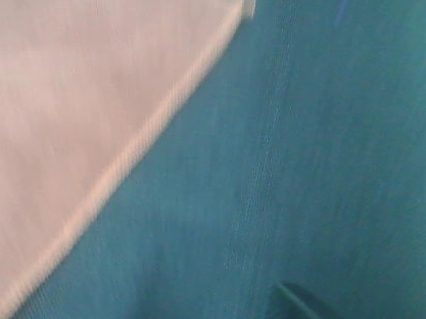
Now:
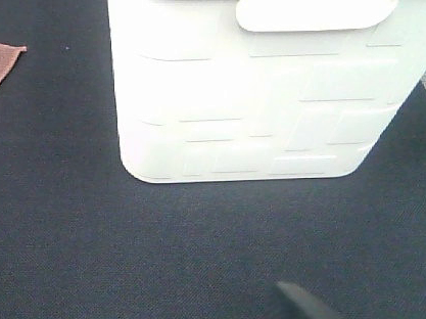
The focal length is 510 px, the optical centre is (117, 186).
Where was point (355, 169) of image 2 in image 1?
out of view
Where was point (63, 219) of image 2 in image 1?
out of view
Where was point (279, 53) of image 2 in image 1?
out of view
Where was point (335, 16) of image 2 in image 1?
out of view
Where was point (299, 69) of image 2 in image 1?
out of view
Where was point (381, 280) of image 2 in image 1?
out of view
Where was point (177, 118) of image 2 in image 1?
out of view
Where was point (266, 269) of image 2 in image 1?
out of view
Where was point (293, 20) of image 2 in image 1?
out of view
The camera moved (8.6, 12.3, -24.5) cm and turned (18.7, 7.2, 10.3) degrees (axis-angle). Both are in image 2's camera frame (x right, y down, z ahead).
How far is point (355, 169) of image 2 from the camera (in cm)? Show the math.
Match in image 1: out of view, so can't triangulate
Depth by eye ≈ 42.5 cm
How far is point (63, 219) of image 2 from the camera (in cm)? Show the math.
Match in image 1: out of view, so can't triangulate
Depth by eye ≈ 39.0 cm
